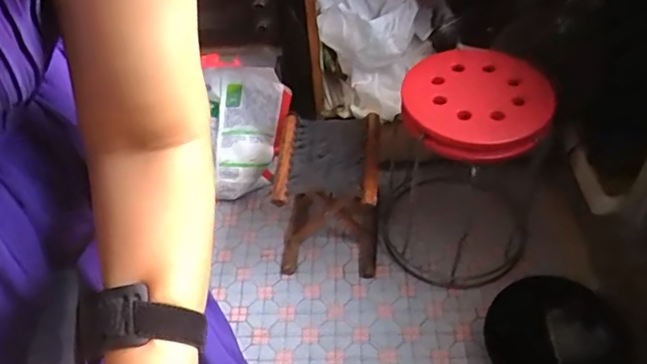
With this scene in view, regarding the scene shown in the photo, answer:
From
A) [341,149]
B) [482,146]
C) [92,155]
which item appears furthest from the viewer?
[341,149]

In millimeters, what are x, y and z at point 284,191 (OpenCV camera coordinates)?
(-85, 20, 1201)

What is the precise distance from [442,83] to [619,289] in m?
0.576

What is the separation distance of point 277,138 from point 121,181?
1.075 m

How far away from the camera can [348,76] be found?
1480mm

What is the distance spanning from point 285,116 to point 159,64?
106.5 centimetres

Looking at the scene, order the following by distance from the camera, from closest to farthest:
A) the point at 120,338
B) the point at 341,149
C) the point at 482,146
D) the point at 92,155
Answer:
the point at 120,338 → the point at 92,155 → the point at 482,146 → the point at 341,149

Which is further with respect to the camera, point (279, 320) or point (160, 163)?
point (279, 320)

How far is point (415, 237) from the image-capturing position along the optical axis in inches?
57.70

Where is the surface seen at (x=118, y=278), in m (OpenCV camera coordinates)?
(-0.121, 0.057, 0.325)

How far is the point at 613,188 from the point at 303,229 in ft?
2.398

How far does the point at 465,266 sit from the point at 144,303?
114.0 centimetres

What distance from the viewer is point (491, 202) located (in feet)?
4.337

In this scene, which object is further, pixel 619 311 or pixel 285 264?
pixel 285 264

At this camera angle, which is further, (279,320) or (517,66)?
(279,320)

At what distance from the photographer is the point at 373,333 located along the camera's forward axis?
1262 millimetres

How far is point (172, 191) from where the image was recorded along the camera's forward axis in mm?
335

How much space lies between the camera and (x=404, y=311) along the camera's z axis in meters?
1.298

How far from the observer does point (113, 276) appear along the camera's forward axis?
326 mm

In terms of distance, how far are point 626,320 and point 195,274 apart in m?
1.046

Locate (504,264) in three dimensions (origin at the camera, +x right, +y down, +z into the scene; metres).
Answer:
(0.422, 0.193, 1.278)

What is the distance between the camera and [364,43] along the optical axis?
129.7 centimetres

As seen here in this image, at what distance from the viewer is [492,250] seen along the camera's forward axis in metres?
1.300
